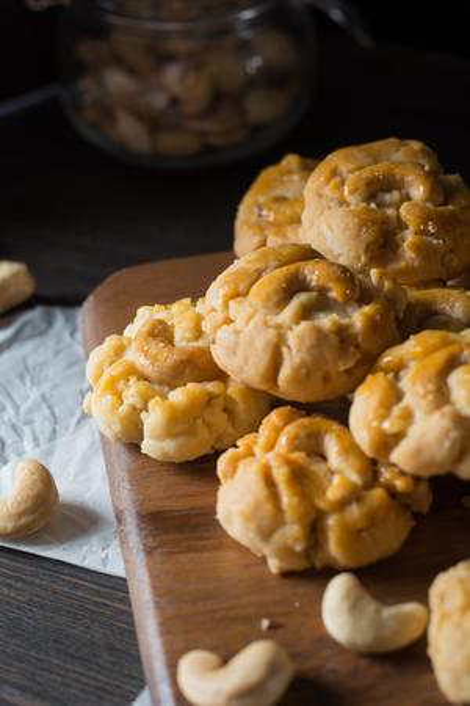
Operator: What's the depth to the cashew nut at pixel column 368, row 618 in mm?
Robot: approx. 418 mm
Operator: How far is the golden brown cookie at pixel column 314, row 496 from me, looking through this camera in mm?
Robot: approx. 433 mm
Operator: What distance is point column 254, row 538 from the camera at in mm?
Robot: approx. 435 mm
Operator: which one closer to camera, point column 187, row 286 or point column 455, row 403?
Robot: point column 455, row 403
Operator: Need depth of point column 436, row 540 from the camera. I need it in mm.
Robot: approx. 448 mm
